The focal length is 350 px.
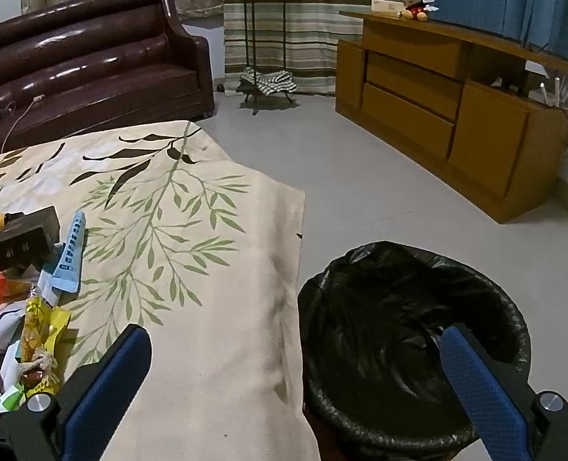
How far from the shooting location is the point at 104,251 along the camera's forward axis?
26.6cm

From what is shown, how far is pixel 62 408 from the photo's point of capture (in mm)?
62

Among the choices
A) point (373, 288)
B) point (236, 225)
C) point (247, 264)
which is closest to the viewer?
point (247, 264)

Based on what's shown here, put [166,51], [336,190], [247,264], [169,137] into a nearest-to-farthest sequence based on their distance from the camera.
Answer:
[247,264] < [169,137] < [336,190] < [166,51]

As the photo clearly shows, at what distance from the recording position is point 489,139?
3.781ft

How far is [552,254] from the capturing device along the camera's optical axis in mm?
1071

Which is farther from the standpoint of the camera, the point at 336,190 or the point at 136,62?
the point at 136,62

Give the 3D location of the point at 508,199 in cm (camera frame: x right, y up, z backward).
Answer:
(87.0, 12.0, -116.6)

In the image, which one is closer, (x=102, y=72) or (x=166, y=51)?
(x=102, y=72)

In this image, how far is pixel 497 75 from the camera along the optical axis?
1.175 m

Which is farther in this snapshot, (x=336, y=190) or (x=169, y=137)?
(x=336, y=190)

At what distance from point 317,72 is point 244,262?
239.9cm

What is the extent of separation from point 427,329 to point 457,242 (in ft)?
2.898

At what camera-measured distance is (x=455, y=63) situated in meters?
1.146

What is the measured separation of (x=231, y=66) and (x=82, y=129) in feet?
4.195

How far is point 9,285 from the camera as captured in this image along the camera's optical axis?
0.203 meters

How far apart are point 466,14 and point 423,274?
1811 millimetres

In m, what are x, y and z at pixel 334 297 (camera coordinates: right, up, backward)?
(0.057, -0.076, -0.389)

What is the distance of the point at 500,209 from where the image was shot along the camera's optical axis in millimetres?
1209

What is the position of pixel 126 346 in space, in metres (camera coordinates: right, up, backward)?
(-0.047, -0.034, -0.094)

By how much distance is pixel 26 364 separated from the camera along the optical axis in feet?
0.503

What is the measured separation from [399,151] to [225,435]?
1.767 metres

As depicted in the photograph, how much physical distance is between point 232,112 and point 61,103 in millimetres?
1124
